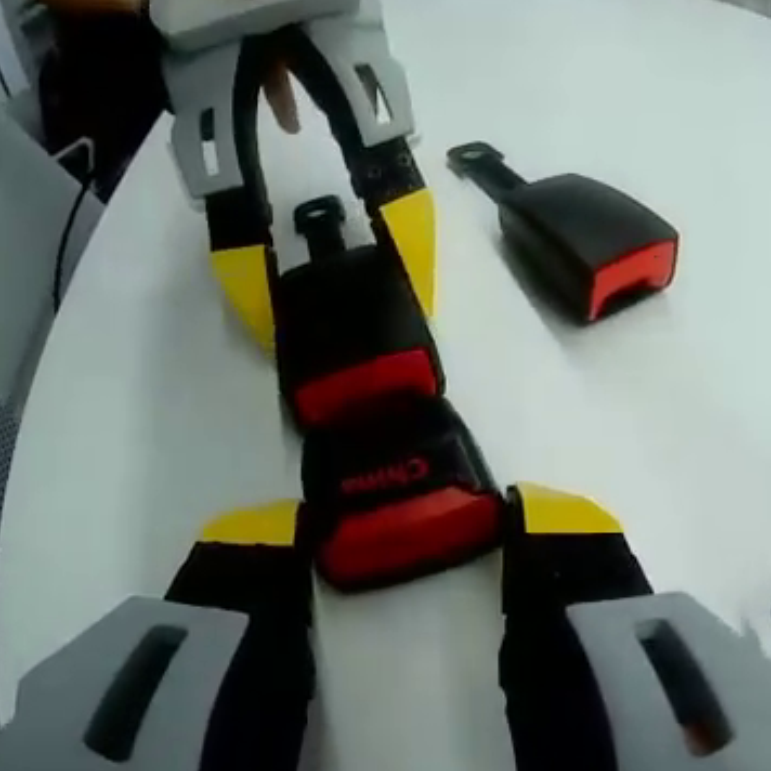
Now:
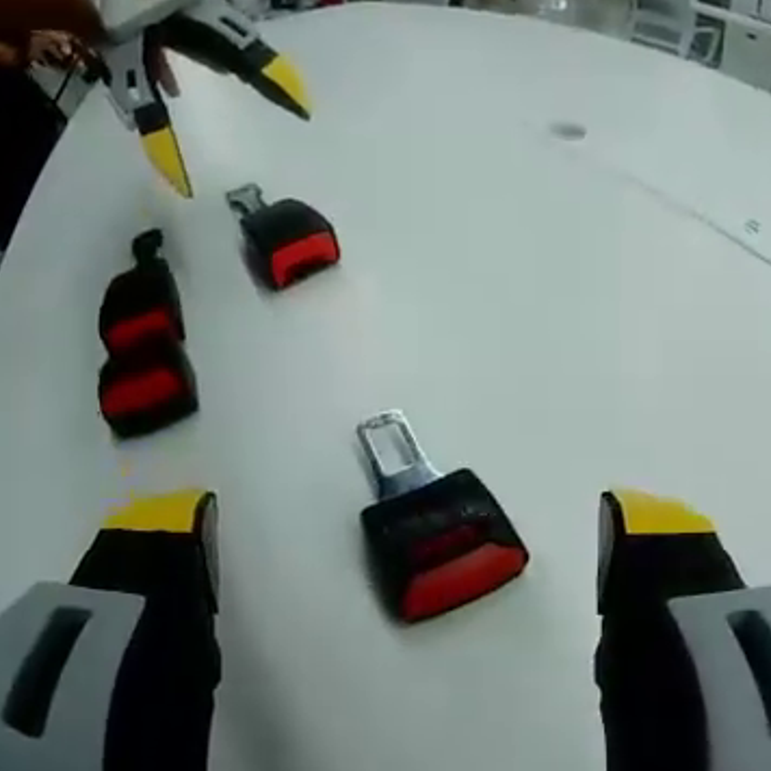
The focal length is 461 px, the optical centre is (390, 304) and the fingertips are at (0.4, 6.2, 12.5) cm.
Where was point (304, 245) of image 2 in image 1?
[644, 259]
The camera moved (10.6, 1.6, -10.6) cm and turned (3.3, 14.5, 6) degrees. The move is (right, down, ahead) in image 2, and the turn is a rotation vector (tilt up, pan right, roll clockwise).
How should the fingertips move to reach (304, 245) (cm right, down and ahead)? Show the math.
Same point in image 1: (644, 259)
Lens distortion: too large to triangulate
Estimated depth ≈ 27.6 cm
Right of the camera ≈ -5.3 cm
Down from the camera ≈ -3.6 cm
From the fingertips = (right, down, depth) - fingertips = (-5.3, -3.6, 27.6) - (0.4, 6.2, 12.5) = (-5.7, -9.8, 15.1) cm
Would closing now pinch that exact spot? no
